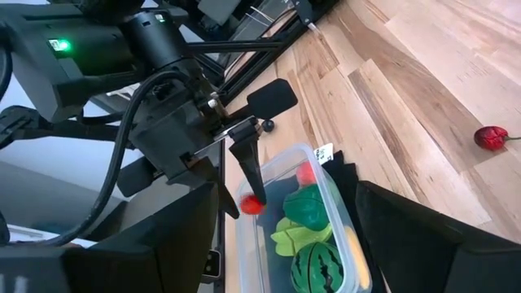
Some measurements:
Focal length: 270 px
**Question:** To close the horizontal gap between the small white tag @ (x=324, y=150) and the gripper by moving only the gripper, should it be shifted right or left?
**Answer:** right

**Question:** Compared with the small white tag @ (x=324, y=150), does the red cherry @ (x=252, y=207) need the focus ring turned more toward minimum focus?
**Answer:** yes

